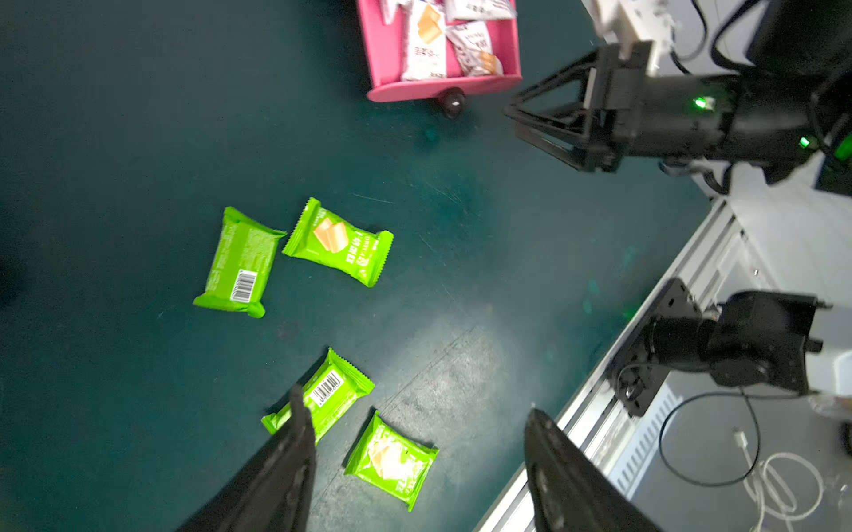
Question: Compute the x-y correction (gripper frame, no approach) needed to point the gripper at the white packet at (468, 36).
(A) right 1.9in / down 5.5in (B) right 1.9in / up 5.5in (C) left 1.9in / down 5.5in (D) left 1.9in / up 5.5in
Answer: B

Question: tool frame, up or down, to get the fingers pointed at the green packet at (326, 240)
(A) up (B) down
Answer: B

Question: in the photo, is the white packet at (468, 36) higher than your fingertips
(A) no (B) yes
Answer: B

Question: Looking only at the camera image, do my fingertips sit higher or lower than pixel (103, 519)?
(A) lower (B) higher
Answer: B

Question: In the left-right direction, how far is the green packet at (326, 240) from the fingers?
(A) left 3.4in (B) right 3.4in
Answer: A

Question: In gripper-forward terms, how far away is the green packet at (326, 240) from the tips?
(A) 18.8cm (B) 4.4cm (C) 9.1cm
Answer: A

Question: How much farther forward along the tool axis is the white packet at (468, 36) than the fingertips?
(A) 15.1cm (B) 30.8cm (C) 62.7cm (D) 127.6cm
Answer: B

